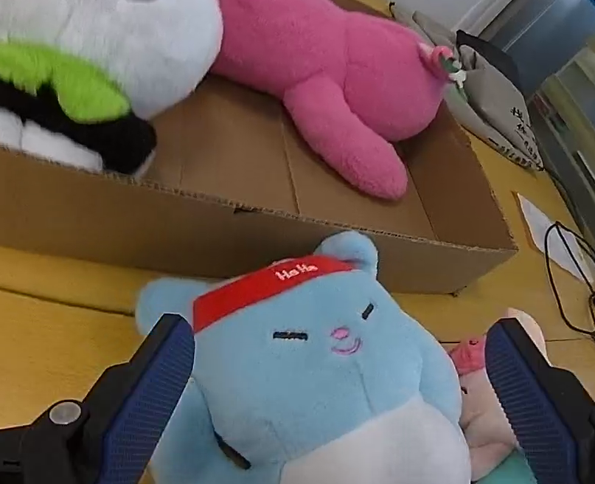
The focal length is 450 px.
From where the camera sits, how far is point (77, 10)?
182mm

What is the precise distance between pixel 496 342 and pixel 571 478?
0.046 meters

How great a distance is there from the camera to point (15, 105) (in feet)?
0.603

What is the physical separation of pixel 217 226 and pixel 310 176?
0.175 meters

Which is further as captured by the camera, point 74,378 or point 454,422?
point 454,422

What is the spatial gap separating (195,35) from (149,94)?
0.041m

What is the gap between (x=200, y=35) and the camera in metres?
0.228

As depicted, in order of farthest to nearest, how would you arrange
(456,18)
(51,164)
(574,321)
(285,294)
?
(456,18) → (574,321) → (285,294) → (51,164)

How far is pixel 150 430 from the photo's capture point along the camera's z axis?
0.291 feet

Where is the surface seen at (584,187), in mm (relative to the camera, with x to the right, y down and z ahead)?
(588, -102, 794)

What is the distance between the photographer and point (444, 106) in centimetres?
45.4

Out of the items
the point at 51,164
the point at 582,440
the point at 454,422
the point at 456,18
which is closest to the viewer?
the point at 582,440

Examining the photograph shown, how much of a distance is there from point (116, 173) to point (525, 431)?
0.712 feet

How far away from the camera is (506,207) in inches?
24.04

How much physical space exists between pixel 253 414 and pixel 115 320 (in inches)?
4.14

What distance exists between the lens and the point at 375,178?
0.392 meters

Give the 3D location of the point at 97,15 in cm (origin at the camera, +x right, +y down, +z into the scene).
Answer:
(-10.1, -10.8, 18.8)

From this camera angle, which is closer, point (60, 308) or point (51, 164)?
point (51, 164)

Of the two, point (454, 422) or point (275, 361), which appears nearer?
point (275, 361)

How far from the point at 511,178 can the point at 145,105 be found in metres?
0.635

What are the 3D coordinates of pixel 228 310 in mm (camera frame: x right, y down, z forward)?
(-31, 31, 200)

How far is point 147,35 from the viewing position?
0.674ft

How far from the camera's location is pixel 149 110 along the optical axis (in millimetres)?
238
